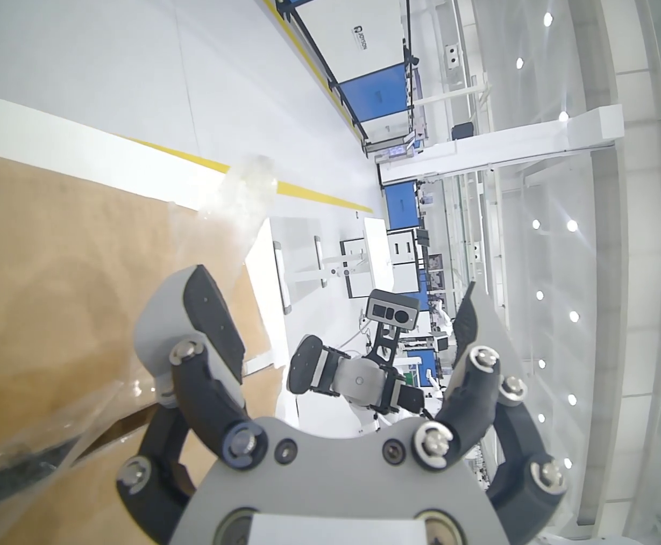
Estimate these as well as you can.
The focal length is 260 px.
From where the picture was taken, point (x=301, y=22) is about 229.4 cm away.
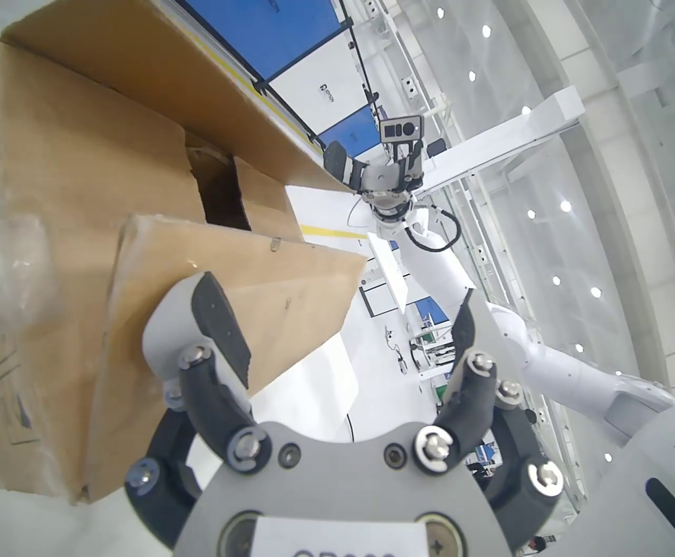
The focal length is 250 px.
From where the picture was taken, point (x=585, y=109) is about 361.5 cm away.
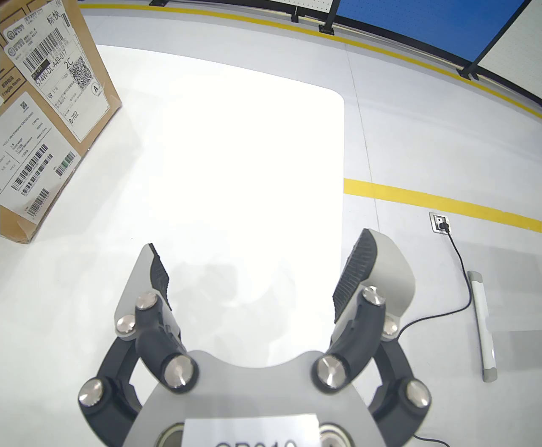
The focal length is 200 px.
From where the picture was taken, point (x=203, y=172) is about 26.2 cm away.
